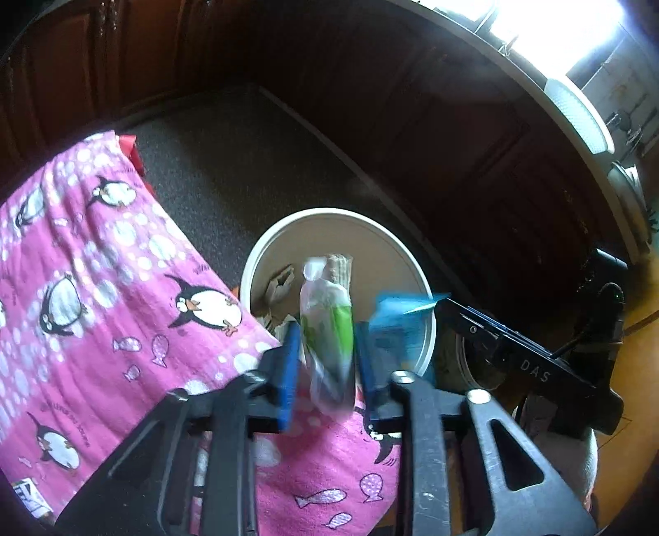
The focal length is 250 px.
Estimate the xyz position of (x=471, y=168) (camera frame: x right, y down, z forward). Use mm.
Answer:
(496, -352, 716)

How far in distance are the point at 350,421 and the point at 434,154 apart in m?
0.91

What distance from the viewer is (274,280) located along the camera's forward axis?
423mm

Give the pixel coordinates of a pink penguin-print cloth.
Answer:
[103, 268]

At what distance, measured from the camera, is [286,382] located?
0.260ft

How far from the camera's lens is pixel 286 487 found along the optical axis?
9.5 cm

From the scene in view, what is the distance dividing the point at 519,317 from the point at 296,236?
3.460 feet

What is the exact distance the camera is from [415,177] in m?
0.89

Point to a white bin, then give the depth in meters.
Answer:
[330, 215], 0.339 meters

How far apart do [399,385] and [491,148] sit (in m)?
0.87

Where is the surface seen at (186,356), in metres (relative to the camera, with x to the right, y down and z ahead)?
(-0.084, 0.051, 0.130)

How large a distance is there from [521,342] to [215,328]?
0.19 m

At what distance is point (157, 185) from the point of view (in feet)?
2.44

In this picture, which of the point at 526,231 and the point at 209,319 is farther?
the point at 526,231

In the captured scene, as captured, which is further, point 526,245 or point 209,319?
point 526,245

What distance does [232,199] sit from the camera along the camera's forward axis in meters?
0.83

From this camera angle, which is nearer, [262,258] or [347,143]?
[262,258]

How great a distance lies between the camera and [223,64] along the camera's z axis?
0.86 meters

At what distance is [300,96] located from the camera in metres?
1.01
